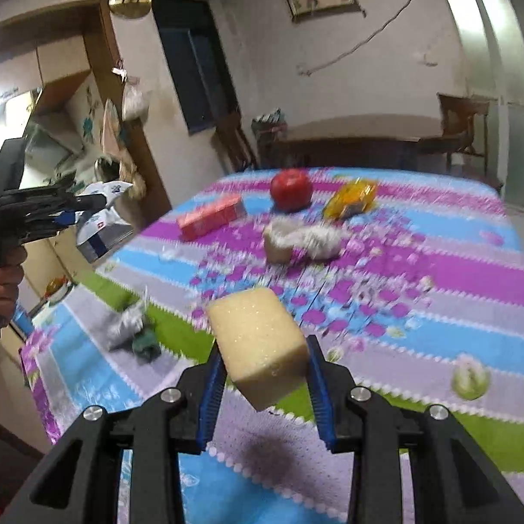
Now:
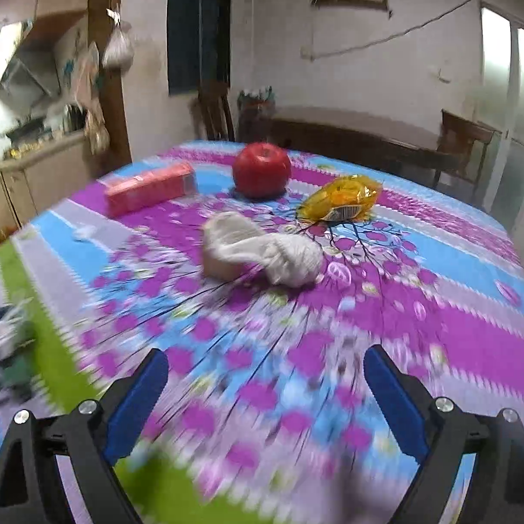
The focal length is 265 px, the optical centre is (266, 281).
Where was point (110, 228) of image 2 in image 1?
[187, 249]
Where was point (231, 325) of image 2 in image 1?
[291, 285]
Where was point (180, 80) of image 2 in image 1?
[196, 119]
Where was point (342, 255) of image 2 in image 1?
[355, 236]
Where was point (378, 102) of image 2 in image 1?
[379, 101]
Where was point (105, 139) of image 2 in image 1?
[142, 184]
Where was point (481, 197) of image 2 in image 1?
[495, 167]
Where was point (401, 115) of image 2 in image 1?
[402, 108]
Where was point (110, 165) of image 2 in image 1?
[150, 206]
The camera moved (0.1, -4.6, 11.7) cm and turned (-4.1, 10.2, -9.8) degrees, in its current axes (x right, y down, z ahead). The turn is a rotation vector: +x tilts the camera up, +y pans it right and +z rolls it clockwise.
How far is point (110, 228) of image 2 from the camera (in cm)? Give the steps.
Match in image 1: (187, 249)
Lens distortion: too large to triangulate
Estimated depth: about 27.8 cm
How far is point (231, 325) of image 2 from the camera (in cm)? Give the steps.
Match in image 1: (291, 285)
Lens distortion: small
Corrected for the turn = (291, 285) rotated by (4.1, -10.2, 9.8) degrees = (244, 266)
Disparity in y = 266 - 325 = -59 px
Pixels from centre = 266 - 281 = -15 px
Depth = (focal length * move down - pixels from centre * move ahead) / disparity = (265 * (-4.6) - (-15) * 11.7) / (-59) = (-1219 - (-175.5)) / (-59) = -1043.5 / (-59) = 17.7 cm
